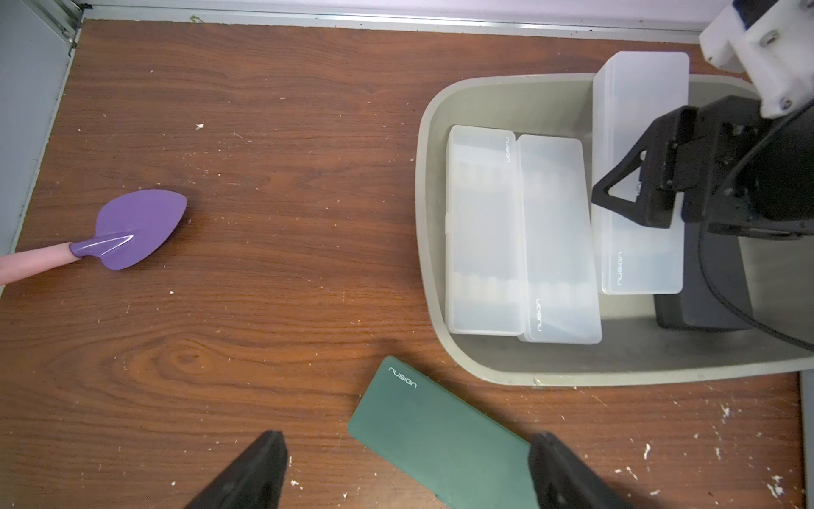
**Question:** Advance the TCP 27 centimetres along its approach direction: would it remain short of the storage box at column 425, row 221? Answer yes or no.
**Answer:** no

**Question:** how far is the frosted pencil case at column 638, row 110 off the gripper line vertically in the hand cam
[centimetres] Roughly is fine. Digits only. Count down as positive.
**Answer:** -9

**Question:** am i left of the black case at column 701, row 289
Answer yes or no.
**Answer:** yes

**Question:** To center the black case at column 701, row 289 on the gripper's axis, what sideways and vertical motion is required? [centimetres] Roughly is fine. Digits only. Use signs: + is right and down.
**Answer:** (28, 5)

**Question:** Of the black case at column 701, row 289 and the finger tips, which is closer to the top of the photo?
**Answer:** the black case at column 701, row 289

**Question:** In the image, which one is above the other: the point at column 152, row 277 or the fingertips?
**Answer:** the point at column 152, row 277

